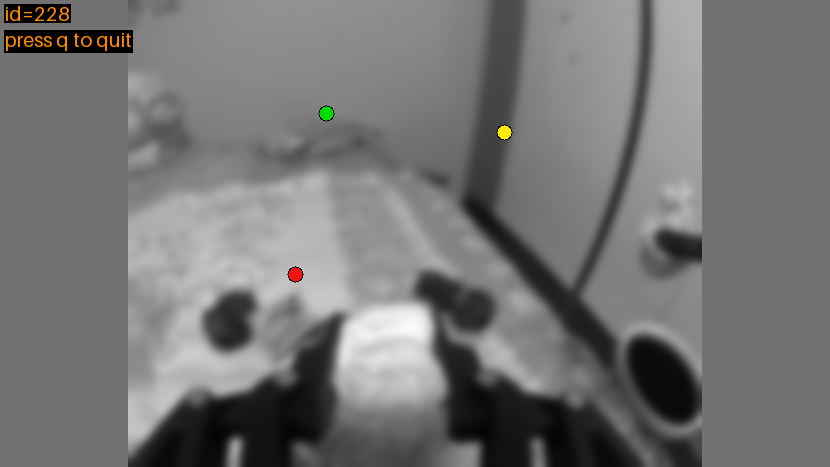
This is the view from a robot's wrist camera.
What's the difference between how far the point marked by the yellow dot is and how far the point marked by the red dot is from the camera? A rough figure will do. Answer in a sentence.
Along the viewing axis, the point marked by the yellow dot lies beyond the point marked by the red dot by 1.12 meters.
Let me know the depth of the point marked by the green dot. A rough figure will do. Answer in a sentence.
The camera sees the point marked by the green dot at a depth of 1.56 meters.
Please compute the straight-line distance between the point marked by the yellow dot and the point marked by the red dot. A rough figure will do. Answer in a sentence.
A straight line from the point marked by the yellow dot to the point marked by the red dot would be 1.46 meters long.
